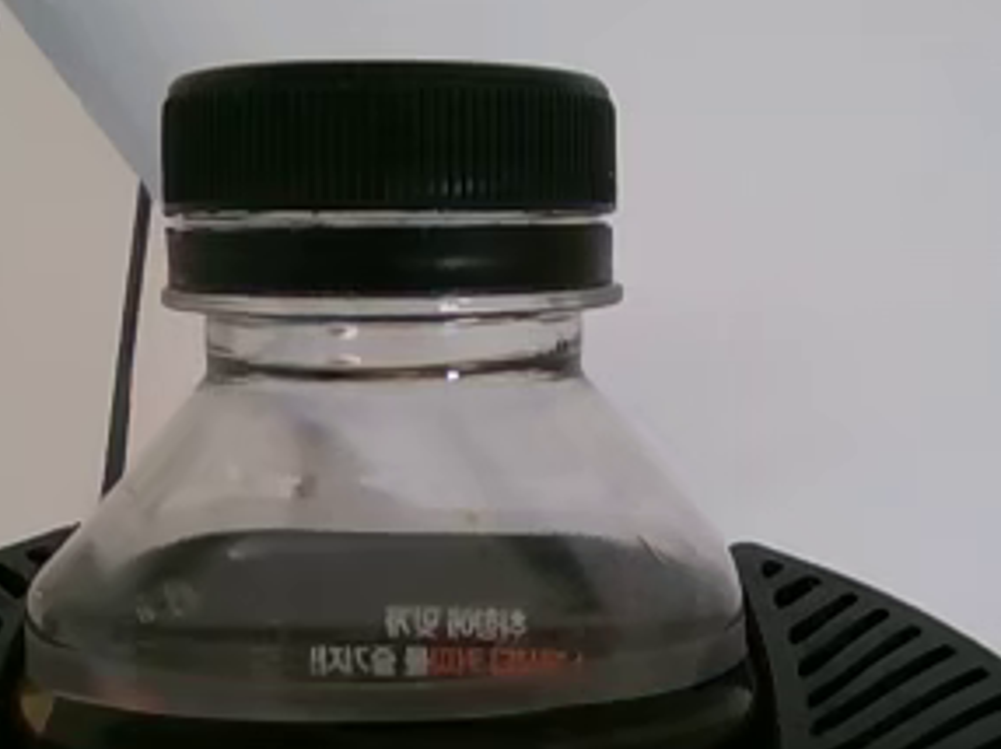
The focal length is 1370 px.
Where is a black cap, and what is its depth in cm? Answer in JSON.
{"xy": [453, 141], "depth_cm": 10.0}
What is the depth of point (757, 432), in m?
0.889
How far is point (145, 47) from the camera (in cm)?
62.8
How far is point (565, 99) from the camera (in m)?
0.104
